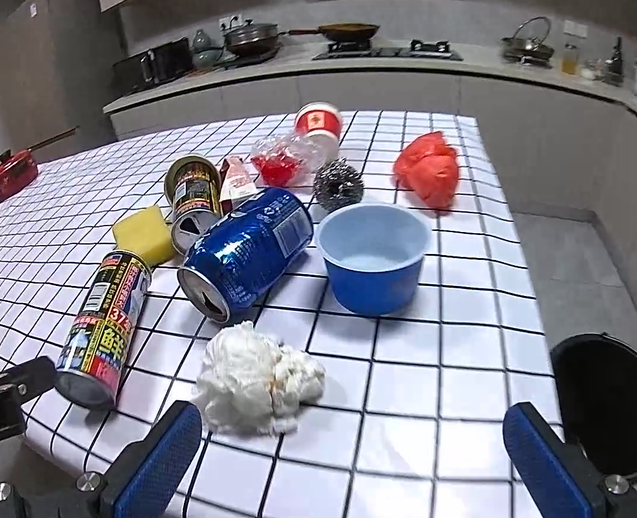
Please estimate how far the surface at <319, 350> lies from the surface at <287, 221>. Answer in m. 0.102 metres
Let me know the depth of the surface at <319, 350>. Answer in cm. 24.0 centimetres
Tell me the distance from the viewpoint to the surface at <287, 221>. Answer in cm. 27.9 centimetres
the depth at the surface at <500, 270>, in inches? 11.0 inches
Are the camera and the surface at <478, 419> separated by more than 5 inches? yes
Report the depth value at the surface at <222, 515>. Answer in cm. 15.7 centimetres
